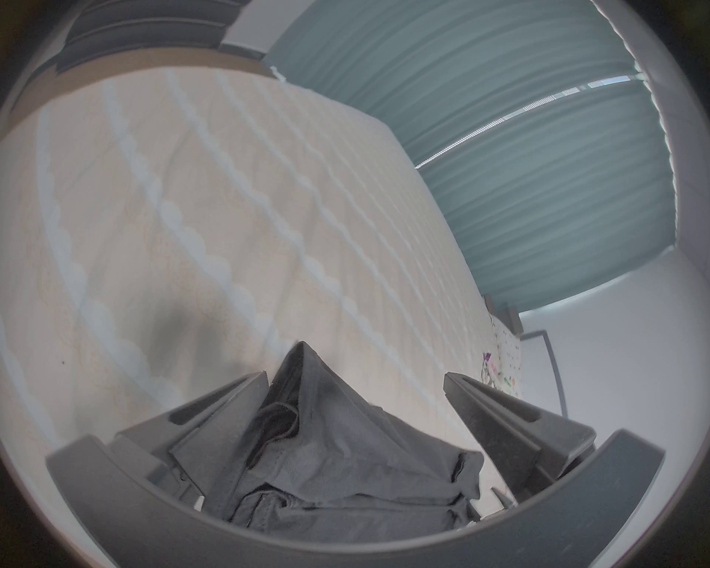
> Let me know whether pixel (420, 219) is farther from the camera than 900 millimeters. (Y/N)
N.
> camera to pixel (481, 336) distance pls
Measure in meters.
0.785 meters.
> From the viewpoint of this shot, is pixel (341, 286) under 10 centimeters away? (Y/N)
N.
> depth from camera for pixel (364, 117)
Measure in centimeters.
59.3 centimeters.
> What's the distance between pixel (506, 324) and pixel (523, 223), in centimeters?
95.6 centimeters.
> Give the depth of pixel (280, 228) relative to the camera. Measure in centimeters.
16.0 centimeters.
